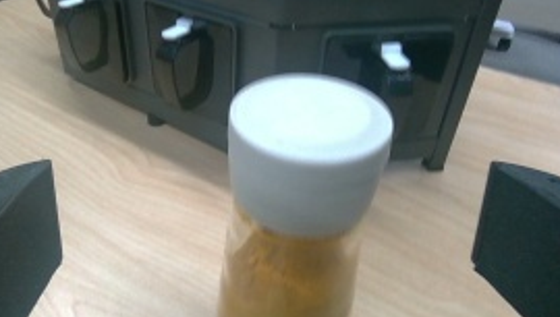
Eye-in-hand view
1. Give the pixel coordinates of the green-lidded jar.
can't see any green-lidded jar
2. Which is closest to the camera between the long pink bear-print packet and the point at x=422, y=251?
not in this picture
